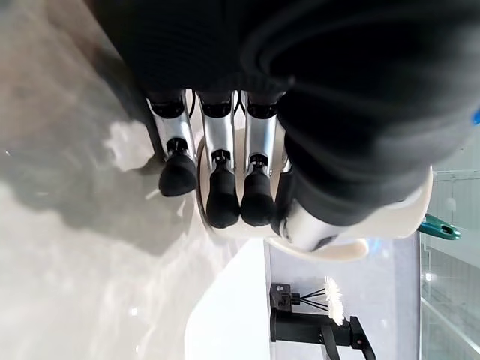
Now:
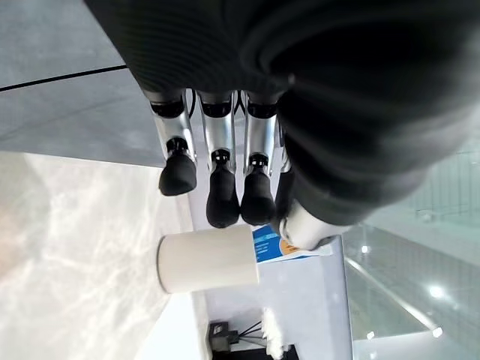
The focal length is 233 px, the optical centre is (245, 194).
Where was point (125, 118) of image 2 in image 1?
hidden
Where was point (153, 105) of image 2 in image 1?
on the gripper
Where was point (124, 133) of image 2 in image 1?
hidden
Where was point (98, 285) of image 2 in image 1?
hidden
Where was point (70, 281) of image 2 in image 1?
hidden
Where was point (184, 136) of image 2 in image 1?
on the gripper
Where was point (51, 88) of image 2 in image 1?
hidden
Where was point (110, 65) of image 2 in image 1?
hidden
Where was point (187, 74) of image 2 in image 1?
on the gripper
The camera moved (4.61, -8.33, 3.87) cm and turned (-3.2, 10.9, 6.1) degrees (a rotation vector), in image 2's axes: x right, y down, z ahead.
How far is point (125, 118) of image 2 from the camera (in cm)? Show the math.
Same point in image 1: hidden, so can't triangulate
Depth by eye: about 45.2 cm
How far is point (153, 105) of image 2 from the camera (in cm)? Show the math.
Same point in image 1: it moves with the camera, so can't triangulate
Depth by eye: about 11.9 cm
